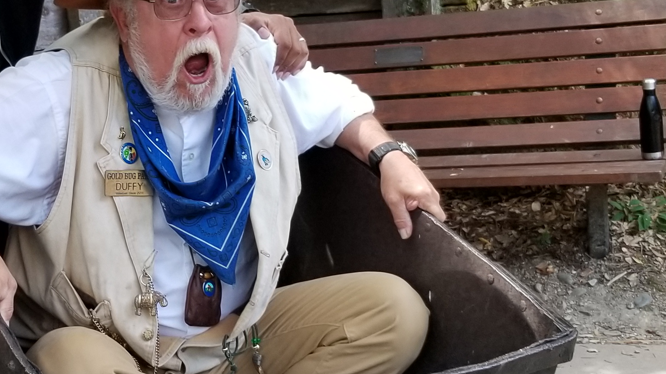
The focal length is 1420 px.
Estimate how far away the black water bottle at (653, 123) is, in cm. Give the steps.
Edge pixels: (649, 78), (653, 158)
Physical size ≈ 30.5 cm
Apparent size = sqrt((653 - 649)^2 + (158 - 78)^2) = 80 px
Depth = focal length * physical size / apparent size = 1420 * 30.5 / 80 = 541.4 cm
